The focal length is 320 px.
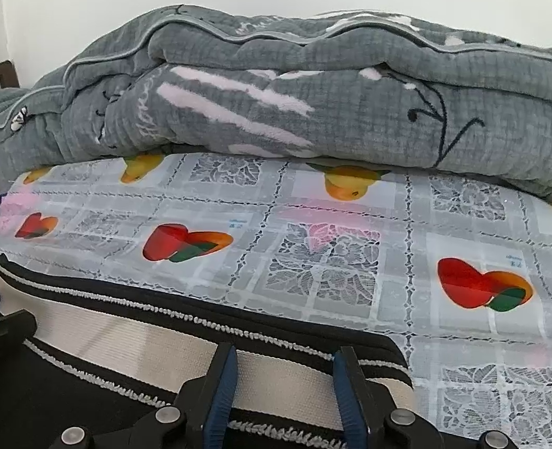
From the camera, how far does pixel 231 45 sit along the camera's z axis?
1.042ft

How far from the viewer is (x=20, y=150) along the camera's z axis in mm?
453

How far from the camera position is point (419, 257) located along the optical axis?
0.744 ft

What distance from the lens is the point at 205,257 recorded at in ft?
0.811

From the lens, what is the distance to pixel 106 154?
414 mm

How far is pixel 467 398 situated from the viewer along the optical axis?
12.8 centimetres

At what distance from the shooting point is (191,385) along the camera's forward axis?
0.285ft

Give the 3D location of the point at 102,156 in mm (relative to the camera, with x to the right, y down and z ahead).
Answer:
(-253, -108, 418)

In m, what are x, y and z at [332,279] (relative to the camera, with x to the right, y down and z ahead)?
(0.039, 0.038, 0.218)

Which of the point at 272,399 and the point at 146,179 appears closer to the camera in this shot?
the point at 272,399

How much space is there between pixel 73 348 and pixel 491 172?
0.348m

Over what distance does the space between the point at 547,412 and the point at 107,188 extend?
0.459m

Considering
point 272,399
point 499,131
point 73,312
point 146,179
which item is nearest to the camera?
point 272,399

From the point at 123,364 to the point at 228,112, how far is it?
0.244m

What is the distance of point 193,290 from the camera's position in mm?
219

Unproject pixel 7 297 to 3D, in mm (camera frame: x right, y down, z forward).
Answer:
(-188, 41, 162)

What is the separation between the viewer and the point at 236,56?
1.019 feet

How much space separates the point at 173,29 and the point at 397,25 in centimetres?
25.6

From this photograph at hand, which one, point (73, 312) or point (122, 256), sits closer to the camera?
point (73, 312)

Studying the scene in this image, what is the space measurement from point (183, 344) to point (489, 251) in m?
0.239

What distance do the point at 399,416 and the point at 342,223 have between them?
0.667ft

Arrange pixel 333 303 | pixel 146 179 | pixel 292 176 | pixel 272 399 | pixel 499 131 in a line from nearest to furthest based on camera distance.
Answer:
1. pixel 272 399
2. pixel 333 303
3. pixel 499 131
4. pixel 292 176
5. pixel 146 179

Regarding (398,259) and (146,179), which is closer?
(398,259)
